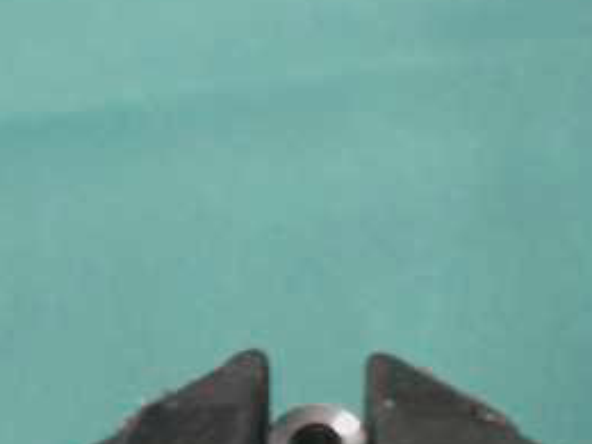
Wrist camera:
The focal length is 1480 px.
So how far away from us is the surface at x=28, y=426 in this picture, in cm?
About 29.5 centimetres.
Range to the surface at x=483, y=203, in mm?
About 321 millimetres.
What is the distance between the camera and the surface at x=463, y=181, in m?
About 0.325 metres.
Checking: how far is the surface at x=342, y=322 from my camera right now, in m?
About 0.305 metres.
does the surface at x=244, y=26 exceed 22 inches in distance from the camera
Nope.
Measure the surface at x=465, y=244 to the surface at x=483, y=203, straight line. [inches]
About 0.5 inches.
